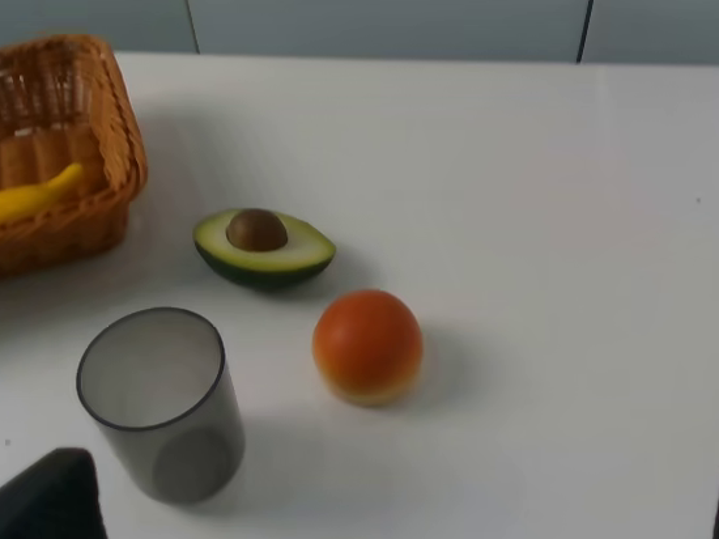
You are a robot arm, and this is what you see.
Tell me which of the spot at pixel <617, 185> and the spot at pixel <101, 3> is more distant from the lens.
A: the spot at pixel <617, 185>
B: the spot at pixel <101, 3>

B

Distance from the spot at pixel <101, 3> to the spot at pixel <617, 185>?
A: 0.544 m
B: 0.264 m

A

Next: the spot at pixel <305, 88> or the spot at pixel <578, 264>, which is closer to the camera?
A: the spot at pixel <305, 88>
B: the spot at pixel <578, 264>

B

Estimate how far from the lens the spot at pixel <32, 86> is.
A: 0.613 m
B: 1.034 m

A

